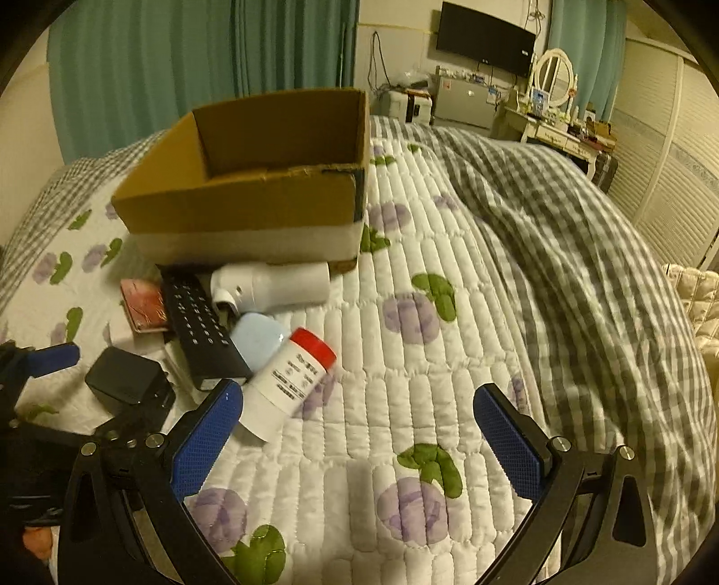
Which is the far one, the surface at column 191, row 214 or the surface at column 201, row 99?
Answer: the surface at column 201, row 99
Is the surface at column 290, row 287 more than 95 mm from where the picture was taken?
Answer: yes
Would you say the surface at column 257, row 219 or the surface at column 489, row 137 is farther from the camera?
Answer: the surface at column 489, row 137
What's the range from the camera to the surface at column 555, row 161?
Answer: 254 mm
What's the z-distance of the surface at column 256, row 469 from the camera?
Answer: 146 mm
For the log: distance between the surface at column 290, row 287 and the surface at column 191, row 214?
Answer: 98 mm
